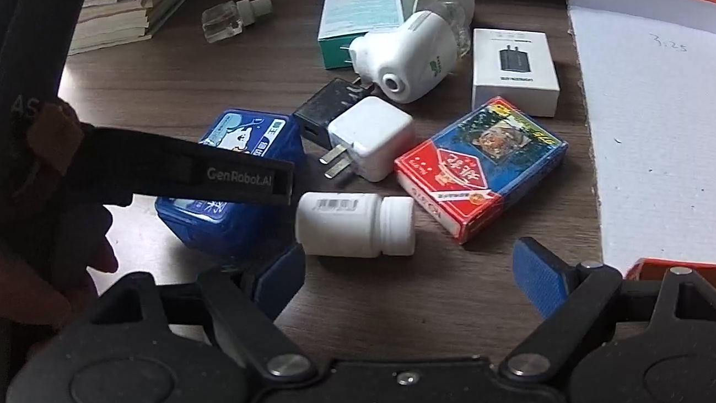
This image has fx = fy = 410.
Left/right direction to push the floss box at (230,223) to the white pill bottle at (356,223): right.
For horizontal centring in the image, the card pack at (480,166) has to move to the left.
